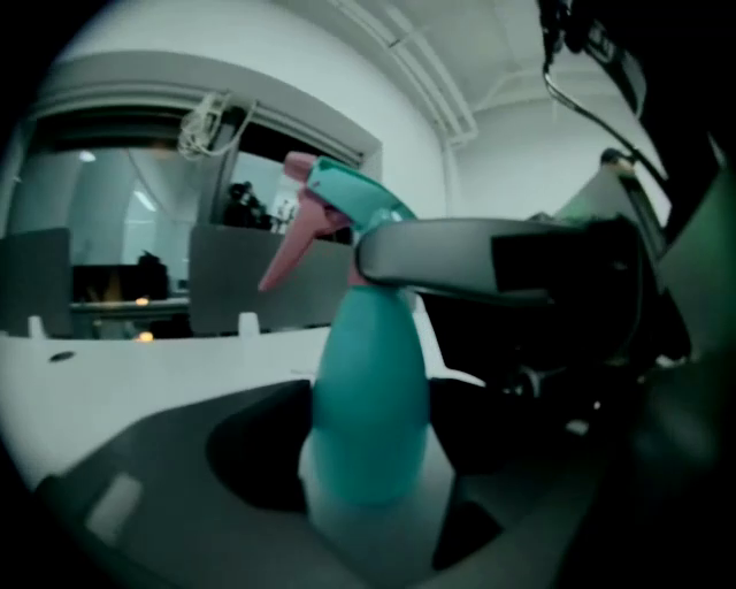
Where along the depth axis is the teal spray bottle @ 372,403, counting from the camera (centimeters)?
6.5cm
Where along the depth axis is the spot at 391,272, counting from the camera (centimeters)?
8.2cm
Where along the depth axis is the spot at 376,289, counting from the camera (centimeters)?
9.6cm
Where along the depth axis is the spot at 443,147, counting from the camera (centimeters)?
157.7cm
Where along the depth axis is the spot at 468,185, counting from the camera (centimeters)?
166.2cm
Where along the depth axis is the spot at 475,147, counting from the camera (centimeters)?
152.3cm
